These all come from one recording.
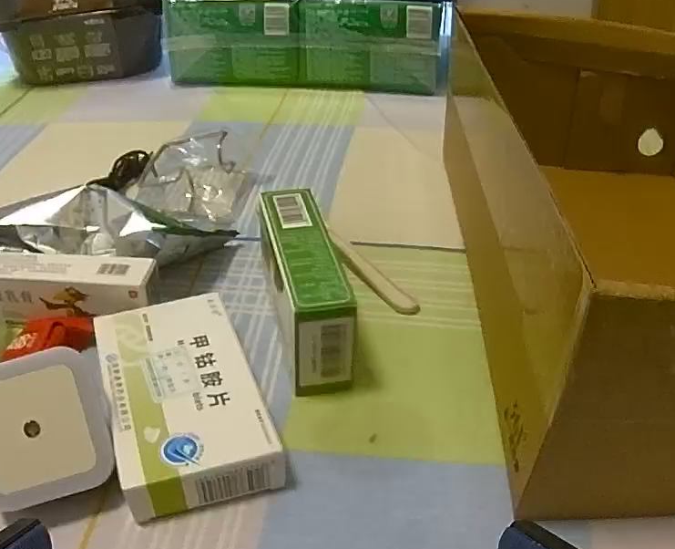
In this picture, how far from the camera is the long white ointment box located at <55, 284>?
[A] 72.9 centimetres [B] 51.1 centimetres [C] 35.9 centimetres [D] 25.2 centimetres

[C] 35.9 centimetres

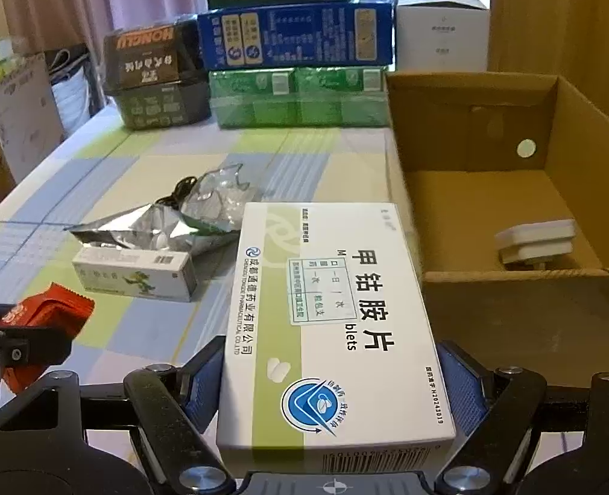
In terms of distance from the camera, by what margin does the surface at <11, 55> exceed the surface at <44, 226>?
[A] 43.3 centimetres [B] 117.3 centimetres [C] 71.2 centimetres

[C] 71.2 centimetres

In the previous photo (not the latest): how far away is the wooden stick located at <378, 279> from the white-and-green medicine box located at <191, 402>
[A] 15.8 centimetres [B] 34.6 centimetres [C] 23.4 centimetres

[A] 15.8 centimetres

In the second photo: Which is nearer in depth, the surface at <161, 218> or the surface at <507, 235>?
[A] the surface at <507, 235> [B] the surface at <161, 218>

[A] the surface at <507, 235>

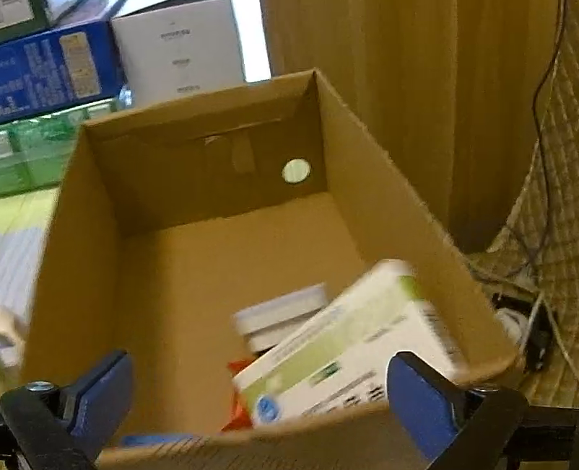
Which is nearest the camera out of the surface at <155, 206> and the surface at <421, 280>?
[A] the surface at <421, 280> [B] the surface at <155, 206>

[A] the surface at <421, 280>

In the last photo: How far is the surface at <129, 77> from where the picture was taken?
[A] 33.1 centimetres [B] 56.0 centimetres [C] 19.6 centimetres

[B] 56.0 centimetres

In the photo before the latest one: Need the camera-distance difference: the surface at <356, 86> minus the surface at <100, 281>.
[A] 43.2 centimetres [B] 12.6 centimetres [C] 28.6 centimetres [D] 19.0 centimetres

[D] 19.0 centimetres

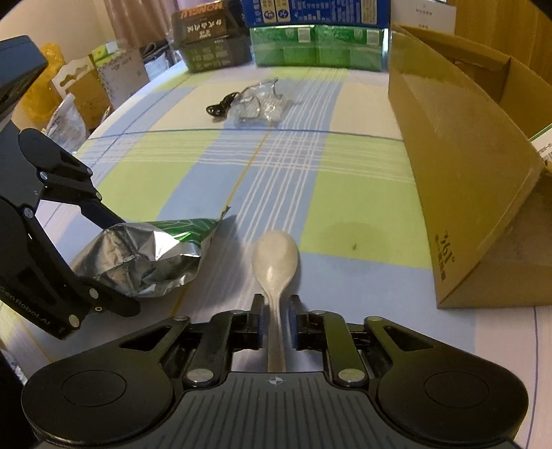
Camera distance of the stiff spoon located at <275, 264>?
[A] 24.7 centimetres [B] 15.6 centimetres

[B] 15.6 centimetres

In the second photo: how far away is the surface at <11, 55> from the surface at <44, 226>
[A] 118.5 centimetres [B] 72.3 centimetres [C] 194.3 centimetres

[A] 118.5 centimetres

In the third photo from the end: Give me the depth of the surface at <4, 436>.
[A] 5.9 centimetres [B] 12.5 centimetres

[A] 5.9 centimetres

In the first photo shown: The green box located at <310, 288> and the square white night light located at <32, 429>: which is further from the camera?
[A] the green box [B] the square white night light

[A] the green box

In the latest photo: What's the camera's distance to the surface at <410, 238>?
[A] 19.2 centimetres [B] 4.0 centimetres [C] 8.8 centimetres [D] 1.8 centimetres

[A] 19.2 centimetres

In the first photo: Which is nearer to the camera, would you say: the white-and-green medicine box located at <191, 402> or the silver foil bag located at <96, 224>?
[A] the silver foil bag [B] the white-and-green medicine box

[B] the white-and-green medicine box

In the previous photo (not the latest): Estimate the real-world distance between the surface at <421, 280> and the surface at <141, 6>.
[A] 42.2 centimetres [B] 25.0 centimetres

[A] 42.2 centimetres

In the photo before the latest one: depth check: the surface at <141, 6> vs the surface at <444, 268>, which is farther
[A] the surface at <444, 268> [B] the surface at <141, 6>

[B] the surface at <141, 6>

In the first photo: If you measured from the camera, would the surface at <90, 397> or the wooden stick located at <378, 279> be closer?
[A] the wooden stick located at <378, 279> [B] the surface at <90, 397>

[B] the surface at <90, 397>

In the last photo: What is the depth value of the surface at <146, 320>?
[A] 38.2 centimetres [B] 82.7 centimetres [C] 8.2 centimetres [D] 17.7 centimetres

[D] 17.7 centimetres

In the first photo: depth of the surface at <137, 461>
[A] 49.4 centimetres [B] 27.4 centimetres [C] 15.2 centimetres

[B] 27.4 centimetres

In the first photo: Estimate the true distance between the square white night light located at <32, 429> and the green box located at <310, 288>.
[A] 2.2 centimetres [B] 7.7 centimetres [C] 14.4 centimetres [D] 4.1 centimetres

[C] 14.4 centimetres

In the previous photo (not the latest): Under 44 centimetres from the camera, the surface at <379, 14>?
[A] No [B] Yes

[A] No

